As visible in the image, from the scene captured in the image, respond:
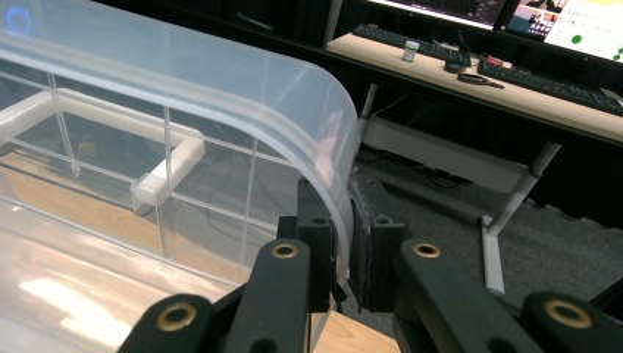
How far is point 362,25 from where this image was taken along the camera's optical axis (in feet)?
4.20

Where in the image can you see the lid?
[222, 96]

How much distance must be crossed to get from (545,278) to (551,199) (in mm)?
610

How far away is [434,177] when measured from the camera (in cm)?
191.3

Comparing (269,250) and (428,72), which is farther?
(428,72)

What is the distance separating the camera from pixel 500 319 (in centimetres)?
5.2

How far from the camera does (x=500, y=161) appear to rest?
1.40 metres

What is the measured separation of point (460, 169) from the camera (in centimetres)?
147.8

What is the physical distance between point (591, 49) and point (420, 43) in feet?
1.86

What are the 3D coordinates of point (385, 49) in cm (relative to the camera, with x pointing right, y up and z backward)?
(25.6, 43.6, -109.1)

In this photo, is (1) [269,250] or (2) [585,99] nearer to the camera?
(1) [269,250]

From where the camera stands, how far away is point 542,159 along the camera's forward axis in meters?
1.29

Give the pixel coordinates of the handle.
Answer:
[165,180]

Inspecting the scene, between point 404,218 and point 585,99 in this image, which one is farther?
point 404,218

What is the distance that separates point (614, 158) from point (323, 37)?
1.22 meters

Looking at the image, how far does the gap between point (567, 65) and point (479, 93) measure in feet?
2.07

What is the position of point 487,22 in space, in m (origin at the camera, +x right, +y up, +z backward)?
(0.657, 0.573, -1.182)

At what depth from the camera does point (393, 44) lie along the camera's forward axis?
1.14 metres

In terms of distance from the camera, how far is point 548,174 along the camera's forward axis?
1.73m
